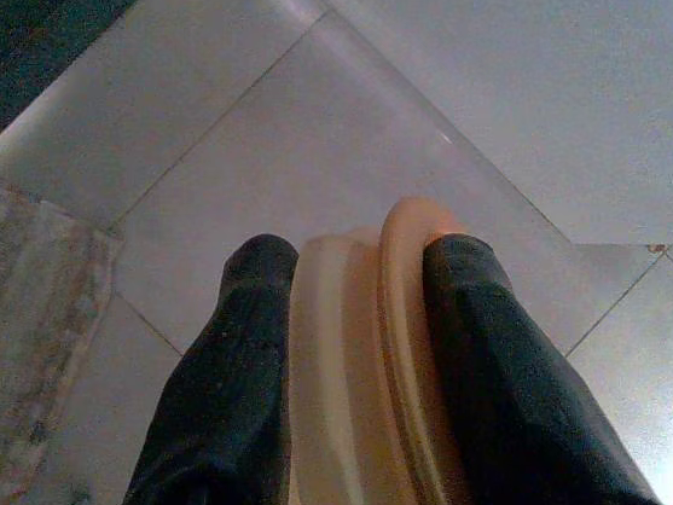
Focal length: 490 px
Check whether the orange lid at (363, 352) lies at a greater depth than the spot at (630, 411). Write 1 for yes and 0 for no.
0
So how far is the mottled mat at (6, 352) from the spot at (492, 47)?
71.0 cm
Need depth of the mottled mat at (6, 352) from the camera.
65.6 cm
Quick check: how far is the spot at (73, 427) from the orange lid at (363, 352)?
73.0 cm
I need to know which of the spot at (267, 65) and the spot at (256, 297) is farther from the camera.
the spot at (267, 65)
